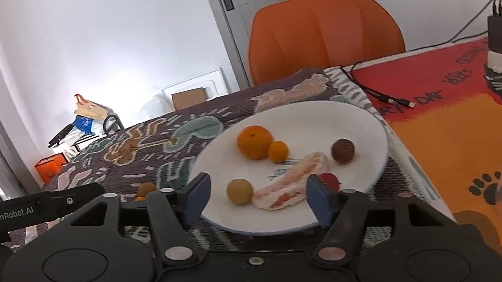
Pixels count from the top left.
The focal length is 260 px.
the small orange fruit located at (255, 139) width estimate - 1.5 inches
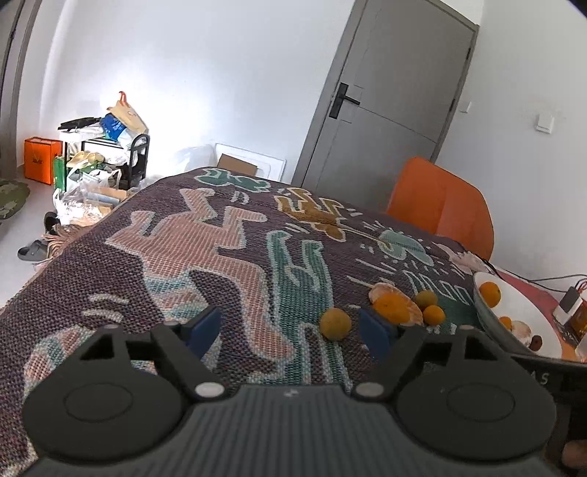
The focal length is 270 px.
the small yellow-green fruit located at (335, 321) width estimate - 1.0 inches
